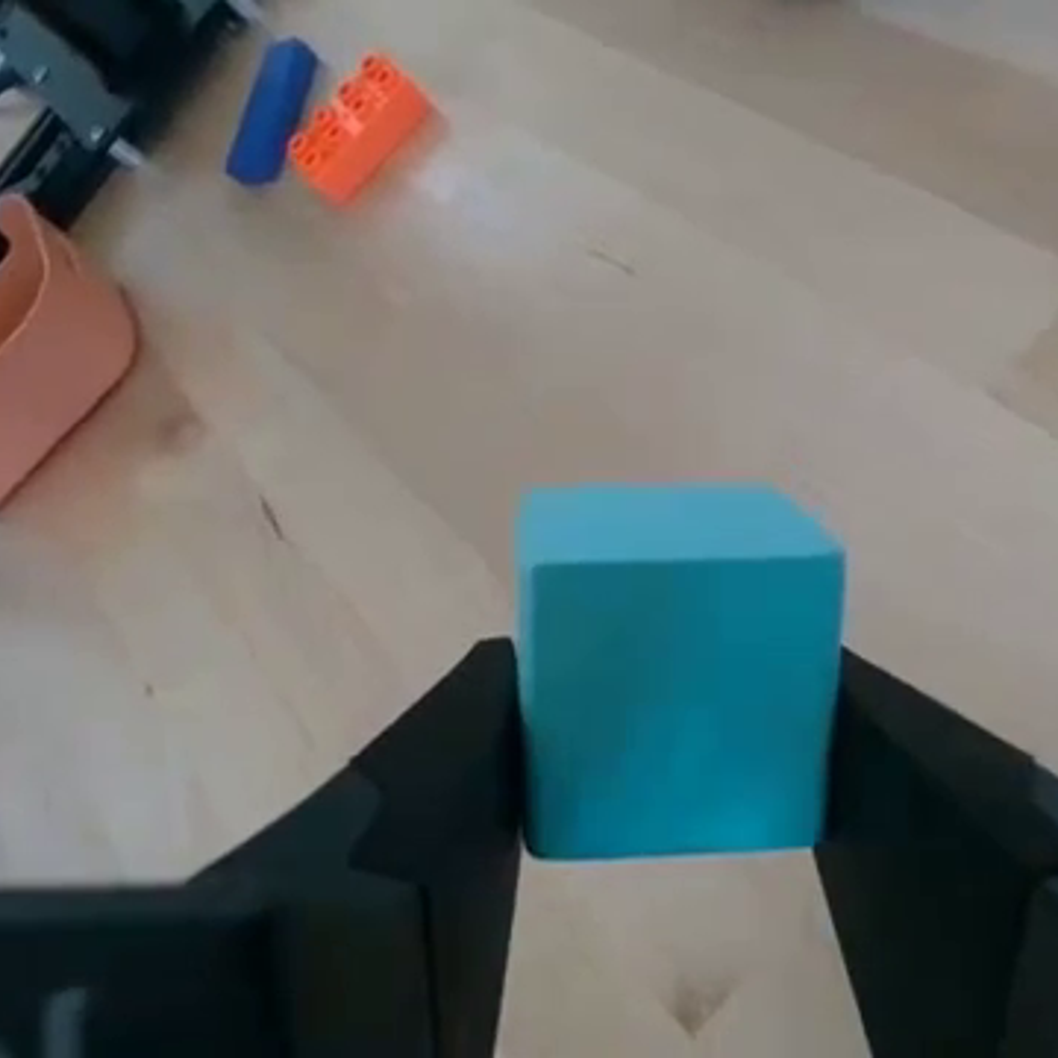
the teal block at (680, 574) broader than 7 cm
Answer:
No
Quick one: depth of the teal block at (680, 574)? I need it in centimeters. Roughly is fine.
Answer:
8
